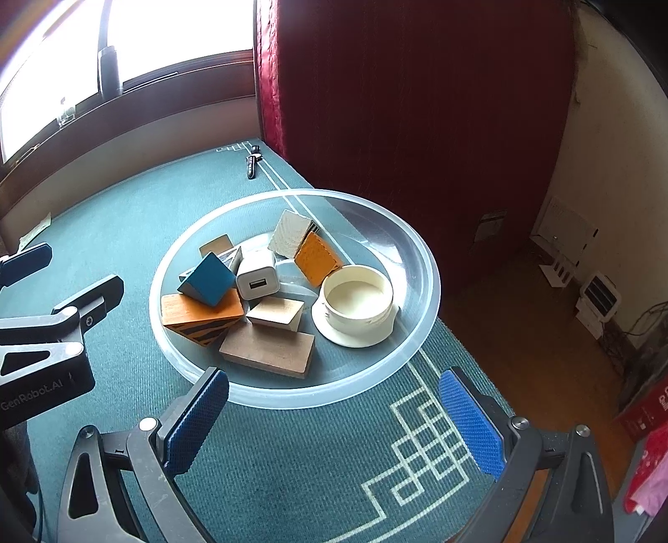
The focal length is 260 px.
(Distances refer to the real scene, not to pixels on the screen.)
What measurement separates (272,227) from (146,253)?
159 mm

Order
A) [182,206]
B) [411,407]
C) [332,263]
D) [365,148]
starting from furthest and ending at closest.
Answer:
1. [365,148]
2. [182,206]
3. [332,263]
4. [411,407]

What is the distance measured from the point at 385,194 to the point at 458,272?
63.5 centimetres

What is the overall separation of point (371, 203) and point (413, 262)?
0.082 m

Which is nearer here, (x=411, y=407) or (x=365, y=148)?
(x=411, y=407)

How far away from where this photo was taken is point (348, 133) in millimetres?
459

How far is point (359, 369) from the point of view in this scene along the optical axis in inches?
6.56

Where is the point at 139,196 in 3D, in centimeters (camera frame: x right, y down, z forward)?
(-37.1, -18.5, 35.5)

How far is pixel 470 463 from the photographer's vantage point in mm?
120

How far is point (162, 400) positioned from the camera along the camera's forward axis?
0.137 meters

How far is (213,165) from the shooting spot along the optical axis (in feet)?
1.410

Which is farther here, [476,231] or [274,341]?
[476,231]

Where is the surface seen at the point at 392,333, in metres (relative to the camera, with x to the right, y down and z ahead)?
(0.041, 0.029, 0.184)

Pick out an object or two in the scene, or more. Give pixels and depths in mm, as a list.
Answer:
- blue wedge (209, 278): 159 mm
- cream round lid (359, 305): 186 mm
- wooden floor (522, 334): 1015 mm
- orange textured block (317, 259): 185 mm
- white block (288, 234): 232 mm
- brown wooden slab (269, 349): 157 mm

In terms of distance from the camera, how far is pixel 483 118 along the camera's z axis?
56.7 centimetres

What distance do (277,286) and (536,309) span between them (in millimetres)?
1508

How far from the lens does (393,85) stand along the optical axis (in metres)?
0.410

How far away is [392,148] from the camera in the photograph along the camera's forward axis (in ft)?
1.710
